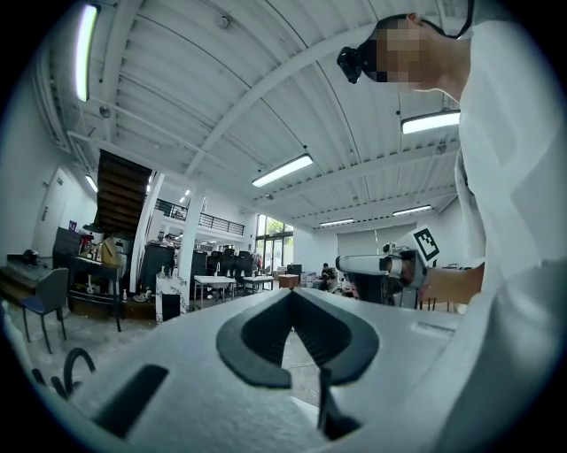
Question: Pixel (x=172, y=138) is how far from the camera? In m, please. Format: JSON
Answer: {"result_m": 1.56}

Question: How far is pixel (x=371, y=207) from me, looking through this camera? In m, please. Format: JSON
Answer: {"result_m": 3.50}

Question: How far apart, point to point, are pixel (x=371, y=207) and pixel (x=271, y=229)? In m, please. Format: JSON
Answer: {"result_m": 3.88}

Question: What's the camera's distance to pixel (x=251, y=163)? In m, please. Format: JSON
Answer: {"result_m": 2.31}

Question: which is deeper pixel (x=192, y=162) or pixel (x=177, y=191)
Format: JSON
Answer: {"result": "pixel (x=177, y=191)"}

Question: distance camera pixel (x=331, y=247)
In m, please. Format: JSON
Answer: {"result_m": 5.35}

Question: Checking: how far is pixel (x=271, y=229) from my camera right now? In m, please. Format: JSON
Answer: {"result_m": 5.71}

